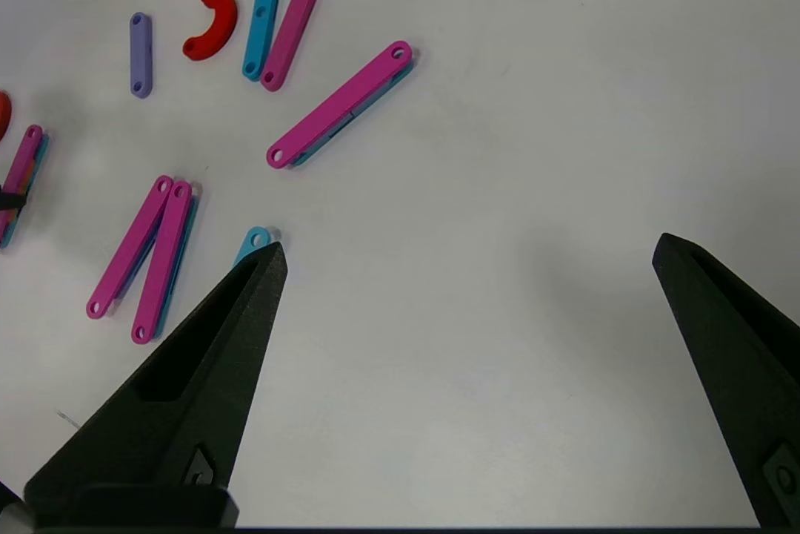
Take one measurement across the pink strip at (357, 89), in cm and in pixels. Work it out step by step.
Real span ≈ 13.0 cm
Edge pixels: (269, 164), (409, 46)
Span in pixels = √((409 − 269)² + (164 − 46)²) = 183 px
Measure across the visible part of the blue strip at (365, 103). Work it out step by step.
Real span ≈ 11.7 cm
Edge pixels: (291, 167), (413, 64)
Span in pixels = √((413 − 291)² + (167 − 64)²) = 160 px
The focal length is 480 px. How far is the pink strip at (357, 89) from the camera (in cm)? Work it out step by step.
Depth = focal length × real span ÷ span in pixels = 480 × 13.0 ÷ 183 = 34.1 cm
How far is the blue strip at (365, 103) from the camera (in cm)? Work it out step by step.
Depth = focal length × real span ÷ span in pixels = 480 × 11.7 ÷ 160 = 35.1 cm
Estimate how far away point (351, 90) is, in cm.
33.7
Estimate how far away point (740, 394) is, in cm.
9.2
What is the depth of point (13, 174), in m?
0.452
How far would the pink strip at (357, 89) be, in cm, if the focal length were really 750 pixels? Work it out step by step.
Depth = focal length × real span ÷ span in pixels = 750 × 13.0 ÷ 183 = 53.3 cm
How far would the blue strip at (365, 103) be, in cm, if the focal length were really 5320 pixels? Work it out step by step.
Depth = focal length × real span ÷ span in pixels = 5320 × 11.7 ÷ 160 = 389.0 cm
